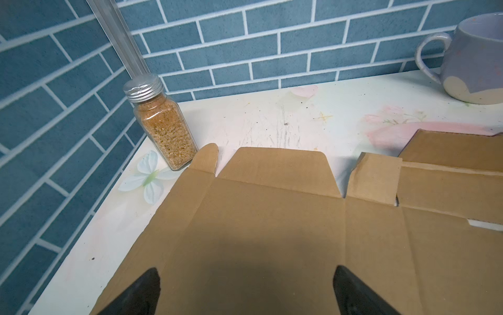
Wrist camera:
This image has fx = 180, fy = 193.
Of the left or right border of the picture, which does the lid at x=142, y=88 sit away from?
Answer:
right
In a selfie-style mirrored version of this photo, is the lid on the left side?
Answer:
no
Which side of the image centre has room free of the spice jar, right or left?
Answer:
right
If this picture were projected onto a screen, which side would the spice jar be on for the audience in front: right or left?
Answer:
left
